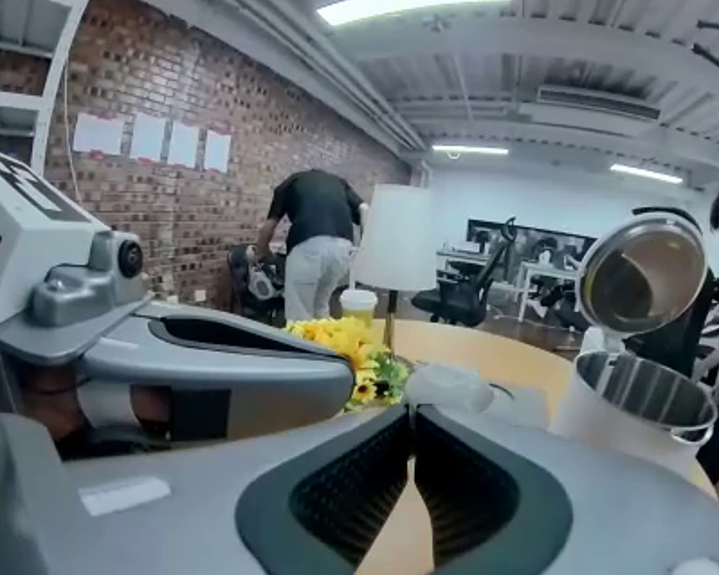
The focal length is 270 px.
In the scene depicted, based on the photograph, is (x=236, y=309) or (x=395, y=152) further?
(x=395, y=152)

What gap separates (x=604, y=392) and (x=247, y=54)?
2.922m

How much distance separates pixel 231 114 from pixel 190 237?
103.7 centimetres

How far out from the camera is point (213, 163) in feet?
6.511

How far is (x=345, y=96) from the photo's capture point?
9.969 feet

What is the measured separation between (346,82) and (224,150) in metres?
1.495

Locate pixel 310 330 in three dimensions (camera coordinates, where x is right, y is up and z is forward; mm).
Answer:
(-70, -61, 392)

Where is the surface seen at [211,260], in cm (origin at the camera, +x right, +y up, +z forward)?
(-122.7, 21.1, 219.5)

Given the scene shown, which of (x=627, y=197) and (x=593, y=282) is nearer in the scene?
(x=593, y=282)

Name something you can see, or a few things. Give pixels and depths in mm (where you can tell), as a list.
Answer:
- teapot (638,401): 177 mm
- tea bag (449,384)

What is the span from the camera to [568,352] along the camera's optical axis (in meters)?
2.284

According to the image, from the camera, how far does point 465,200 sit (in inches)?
181.96

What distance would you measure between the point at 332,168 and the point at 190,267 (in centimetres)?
206.9

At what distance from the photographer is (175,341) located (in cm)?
10.4

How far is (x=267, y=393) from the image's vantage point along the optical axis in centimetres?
10.3

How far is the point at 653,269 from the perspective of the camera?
0.506ft

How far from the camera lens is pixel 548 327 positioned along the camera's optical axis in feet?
9.839

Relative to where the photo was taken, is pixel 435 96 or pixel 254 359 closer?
pixel 254 359
